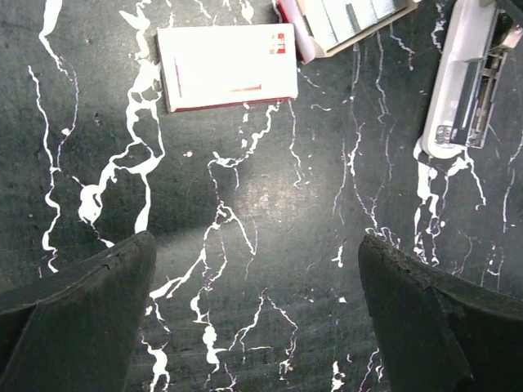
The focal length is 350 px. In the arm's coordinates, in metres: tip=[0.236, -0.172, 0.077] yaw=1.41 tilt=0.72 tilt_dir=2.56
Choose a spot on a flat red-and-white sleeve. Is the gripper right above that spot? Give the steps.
Flat red-and-white sleeve: pixel (228, 66)
Going straight down, the gripper lands at: (220, 206)
Gap right in the picture: about 0.002 m
Gap up in the picture: about 0.076 m
Picture right, in the arm's axes = (cos(yaw), sin(yaw)) = (cos(1.41), sin(1.41)) = (0.160, 0.987)
Picture up, in the arm's axes = (-sin(yaw), cos(yaw)) = (-0.987, 0.160)
Move = gap right * picture right + gap up * picture up = 0.002 * (0.160, 0.987) + 0.076 * (-0.987, 0.160) = (-0.075, 0.014) m
Goal = tip + move = (0.236, -0.172) + (-0.075, 0.014) = (0.161, -0.158) m
Length of the move = sqrt((-0.075)^2 + 0.014^2) = 0.076 m
Lined up (within 0.02 m)? 0.076 >= 0.02, so no
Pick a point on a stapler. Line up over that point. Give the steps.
Stapler: pixel (461, 82)
Going straight down, the gripper lands at: (220, 206)
Gap right in the picture: about 0.151 m
Gap up in the picture: about 0.073 m
Picture right, in the arm's axes = (cos(yaw), sin(yaw)) = (cos(1.41), sin(1.41)) = (0.160, 0.987)
Picture up, in the arm's axes = (-sin(yaw), cos(yaw)) = (-0.987, 0.160)
Move = gap right * picture right + gap up * picture up = 0.151 * (0.160, 0.987) + 0.073 * (-0.987, 0.160) = (-0.048, 0.161) m
Goal = tip + move = (0.236, -0.172) + (-0.048, 0.161) = (0.188, -0.011) m
Length of the move = sqrt((-0.048)^2 + 0.161^2) = 0.168 m
Already lined up (within 0.02 m)? 0.168 >= 0.02, so no
